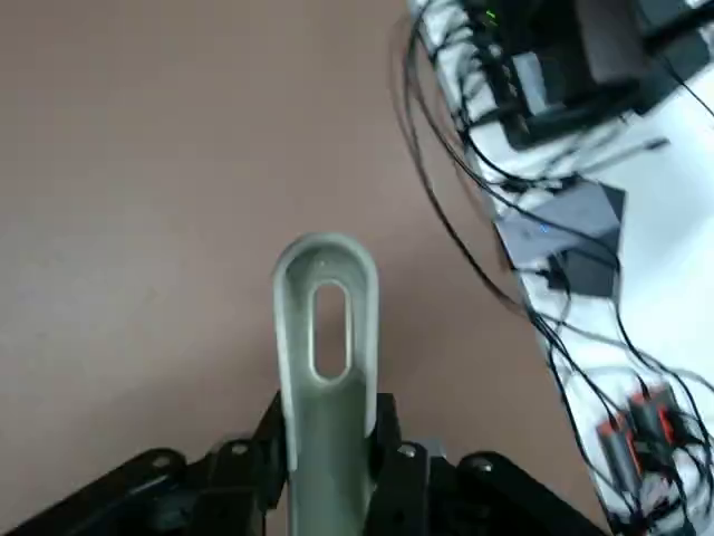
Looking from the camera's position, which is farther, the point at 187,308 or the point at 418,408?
the point at 418,408

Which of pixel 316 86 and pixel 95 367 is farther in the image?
pixel 316 86

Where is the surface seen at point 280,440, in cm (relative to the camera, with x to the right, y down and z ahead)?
(-2.3, 4.8, 12.6)

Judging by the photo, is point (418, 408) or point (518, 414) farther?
point (518, 414)

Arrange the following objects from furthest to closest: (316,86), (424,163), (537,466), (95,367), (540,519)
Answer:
1. (537,466)
2. (424,163)
3. (316,86)
4. (95,367)
5. (540,519)

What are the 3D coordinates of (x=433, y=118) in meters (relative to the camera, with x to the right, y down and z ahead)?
(0.091, -0.189, 0.526)

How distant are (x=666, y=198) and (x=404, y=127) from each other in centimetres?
42.4

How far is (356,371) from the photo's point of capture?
0.456ft

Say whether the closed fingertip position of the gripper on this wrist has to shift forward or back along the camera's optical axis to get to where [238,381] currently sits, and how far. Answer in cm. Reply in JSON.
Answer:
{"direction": "forward", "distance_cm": 29.6}

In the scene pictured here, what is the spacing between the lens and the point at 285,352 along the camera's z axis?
0.415 ft

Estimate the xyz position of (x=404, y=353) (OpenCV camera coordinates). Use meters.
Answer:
(0.053, 0.093, 0.508)

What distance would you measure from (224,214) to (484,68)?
36.2cm

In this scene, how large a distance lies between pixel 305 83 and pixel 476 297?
32.3cm

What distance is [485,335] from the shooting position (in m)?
0.540

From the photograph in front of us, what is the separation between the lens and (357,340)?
133mm

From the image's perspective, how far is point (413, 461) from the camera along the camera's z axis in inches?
4.06

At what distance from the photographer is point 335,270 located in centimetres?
13.6

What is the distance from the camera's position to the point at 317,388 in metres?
0.141

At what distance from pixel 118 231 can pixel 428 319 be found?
1.139 feet

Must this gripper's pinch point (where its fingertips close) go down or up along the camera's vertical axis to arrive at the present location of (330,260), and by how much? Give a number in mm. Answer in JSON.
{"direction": "up", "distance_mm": 55}

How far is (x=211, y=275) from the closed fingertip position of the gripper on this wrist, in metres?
0.328

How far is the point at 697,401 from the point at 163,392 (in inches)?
28.92

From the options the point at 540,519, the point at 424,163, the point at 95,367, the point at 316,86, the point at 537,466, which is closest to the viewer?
the point at 540,519

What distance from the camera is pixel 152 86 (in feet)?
1.429

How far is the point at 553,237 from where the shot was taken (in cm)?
53.4

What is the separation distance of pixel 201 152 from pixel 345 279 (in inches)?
14.62

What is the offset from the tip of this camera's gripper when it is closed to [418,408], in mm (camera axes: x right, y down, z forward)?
(79, 108, 355)
